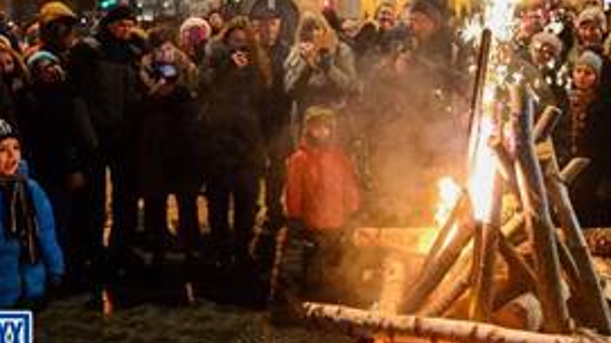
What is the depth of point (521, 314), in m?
4.23
